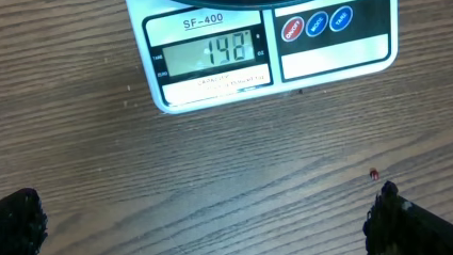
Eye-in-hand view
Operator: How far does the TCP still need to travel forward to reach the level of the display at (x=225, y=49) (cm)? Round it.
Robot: Around 12 cm.
